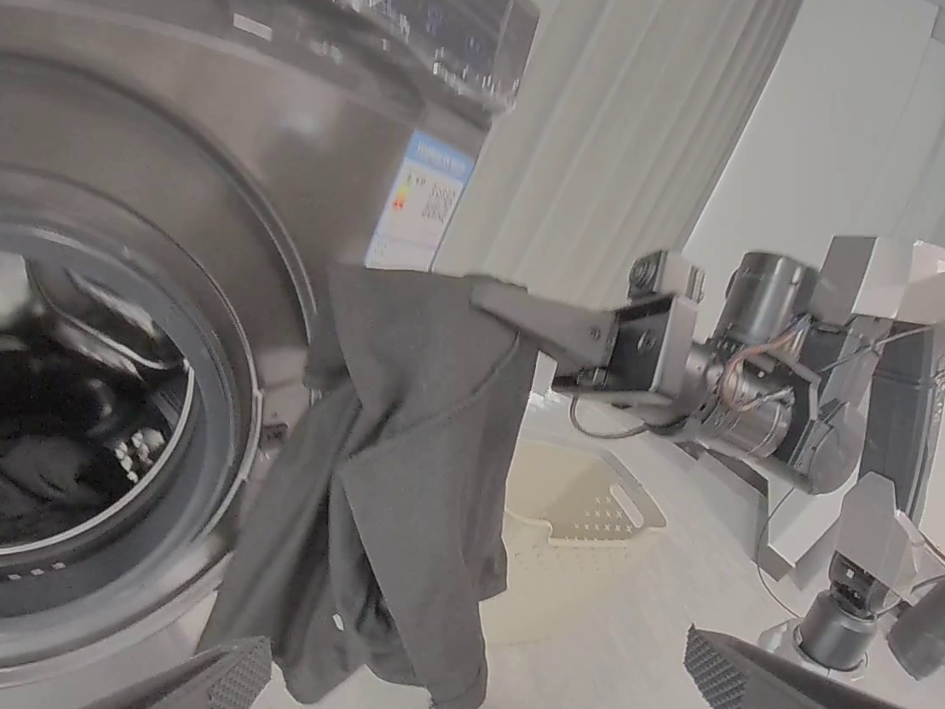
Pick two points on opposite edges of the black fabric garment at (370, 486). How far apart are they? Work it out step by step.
True span ~ 13.8 cm
Edge pixels: (272, 468), (502, 512)
Apparent span = sqrt((502 - 272)**2 + (512 - 468)**2) = 234 px
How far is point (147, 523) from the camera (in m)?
0.330
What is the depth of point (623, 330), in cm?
21.6
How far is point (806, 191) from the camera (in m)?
1.691
